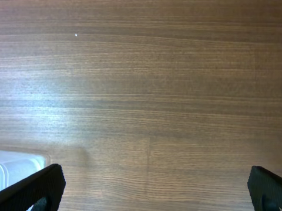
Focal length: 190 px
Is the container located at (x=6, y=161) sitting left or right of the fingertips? Left.
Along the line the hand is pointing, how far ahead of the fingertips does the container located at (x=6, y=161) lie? 0.186 metres.
